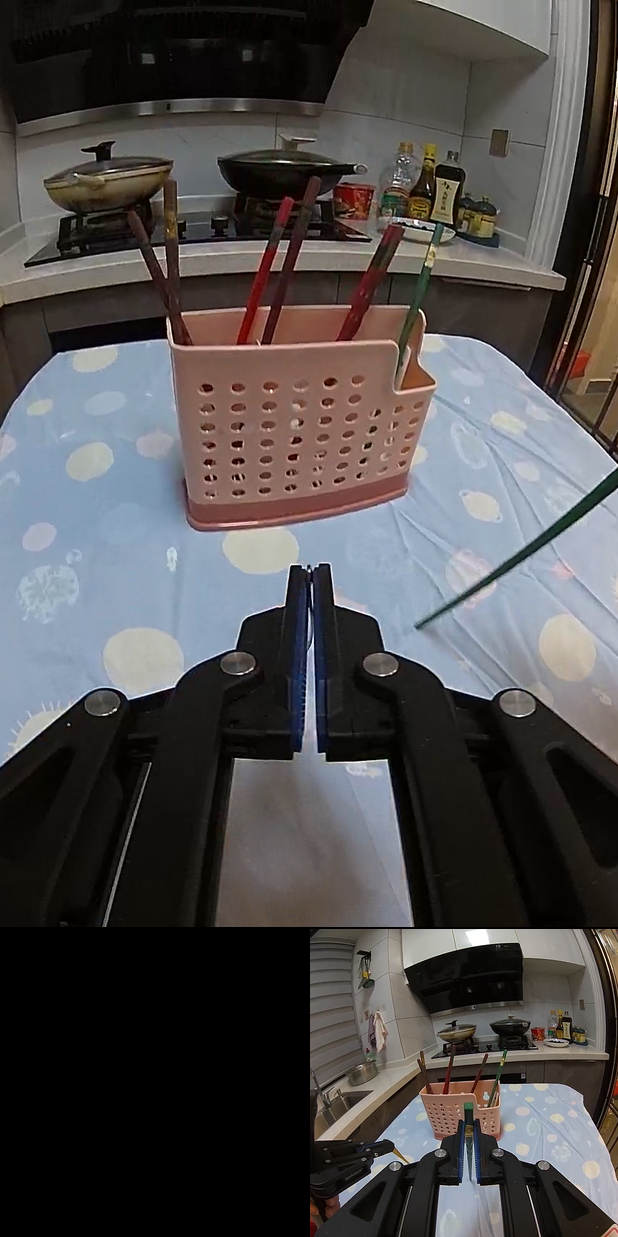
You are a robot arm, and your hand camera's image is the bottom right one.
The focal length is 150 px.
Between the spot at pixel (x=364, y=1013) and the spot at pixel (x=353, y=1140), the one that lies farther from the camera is the spot at pixel (x=364, y=1013).
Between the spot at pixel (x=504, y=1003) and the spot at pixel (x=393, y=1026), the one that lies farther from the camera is the spot at pixel (x=504, y=1003).
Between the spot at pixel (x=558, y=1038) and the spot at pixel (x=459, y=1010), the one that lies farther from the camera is the spot at pixel (x=459, y=1010).
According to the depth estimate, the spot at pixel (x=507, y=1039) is 104cm from the camera.
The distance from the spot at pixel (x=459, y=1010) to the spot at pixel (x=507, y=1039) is 58cm.
